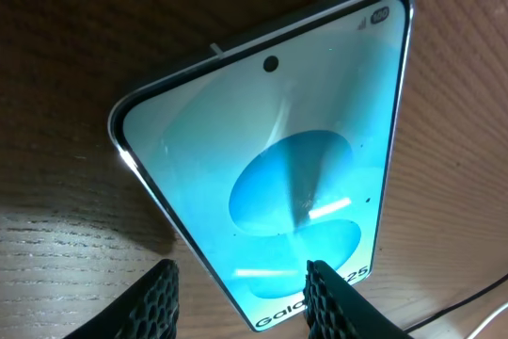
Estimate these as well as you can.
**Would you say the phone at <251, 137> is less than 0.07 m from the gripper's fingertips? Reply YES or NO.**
YES.

